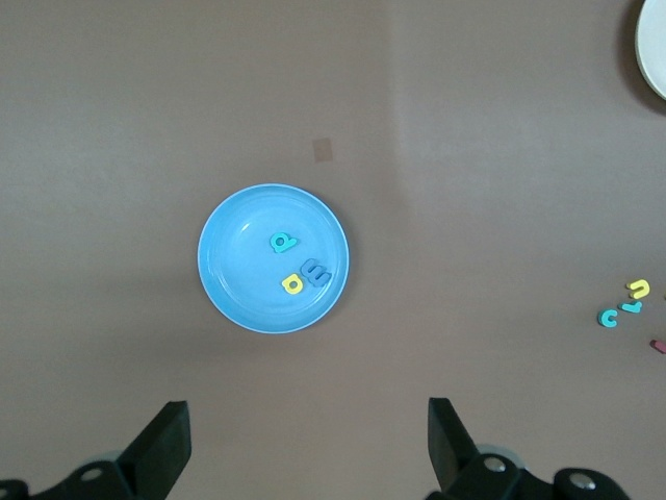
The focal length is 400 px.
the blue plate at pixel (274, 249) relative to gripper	Left 7.4 cm, up 3.5 cm and forward 38.7 cm.
